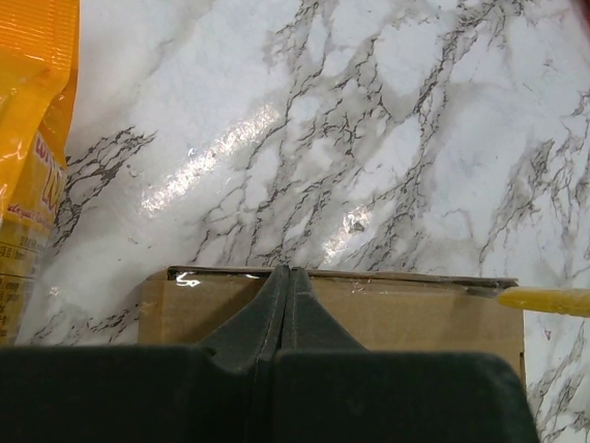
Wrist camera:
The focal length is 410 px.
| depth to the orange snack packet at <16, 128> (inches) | 4.2 |
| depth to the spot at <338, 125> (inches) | 9.1 |
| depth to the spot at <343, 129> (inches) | 9.2 |
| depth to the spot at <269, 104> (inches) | 8.4 |
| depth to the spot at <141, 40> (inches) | 7.5 |
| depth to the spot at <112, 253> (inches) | 6.9 |
